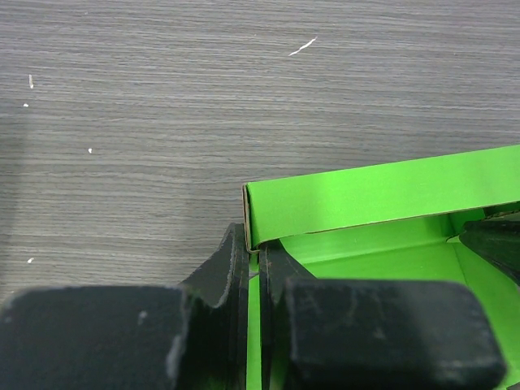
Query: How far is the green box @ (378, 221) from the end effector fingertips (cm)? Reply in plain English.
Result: The green box is 6.0 centimeters away.
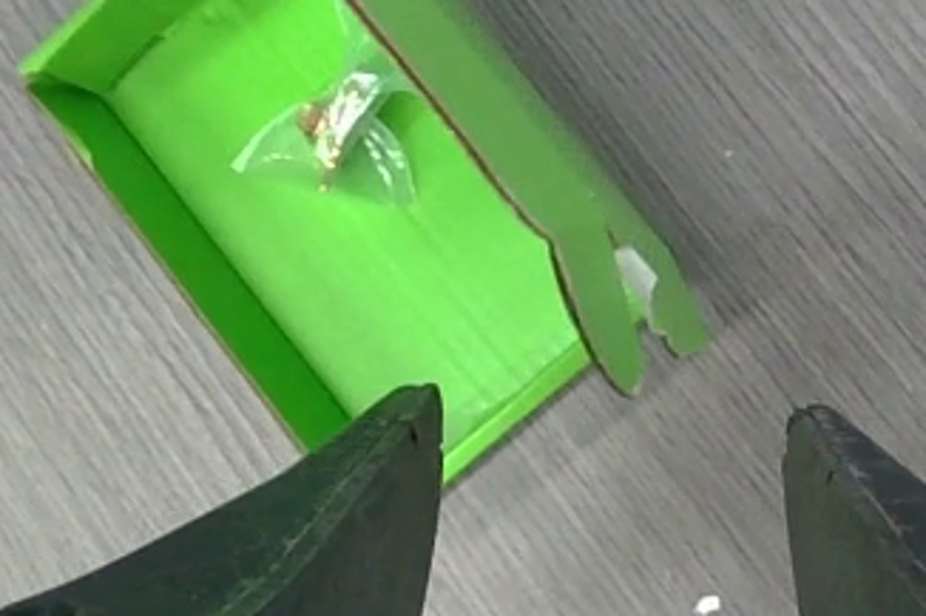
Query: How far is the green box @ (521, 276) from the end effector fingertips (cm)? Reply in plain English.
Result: The green box is 9.7 centimeters away.
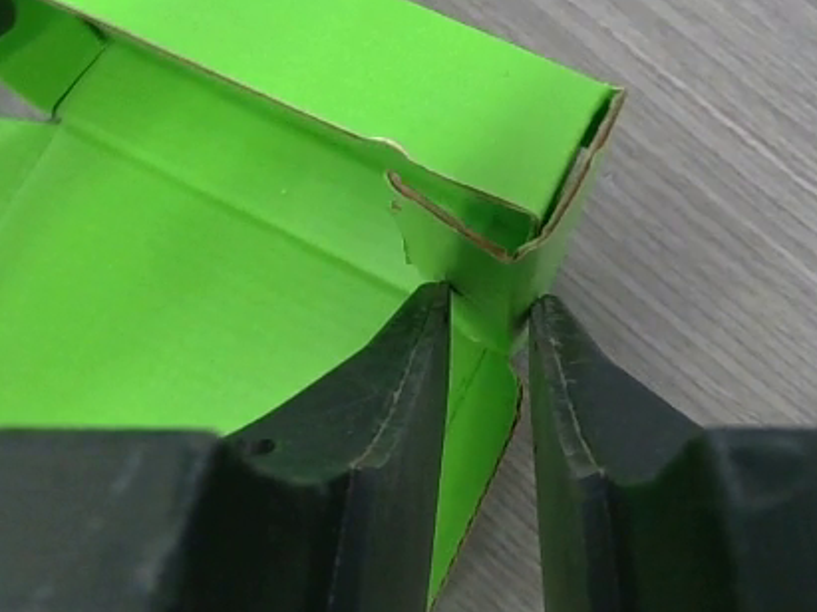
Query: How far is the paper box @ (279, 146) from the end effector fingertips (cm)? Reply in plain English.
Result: The paper box is 6.6 centimeters away.
